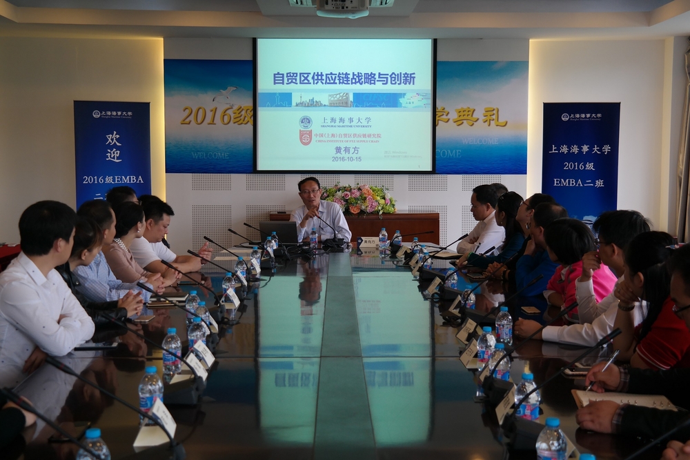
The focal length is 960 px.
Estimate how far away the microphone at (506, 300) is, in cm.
361.4
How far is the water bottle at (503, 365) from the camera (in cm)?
277.2
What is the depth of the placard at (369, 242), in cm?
740.5
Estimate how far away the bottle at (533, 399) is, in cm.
246.0
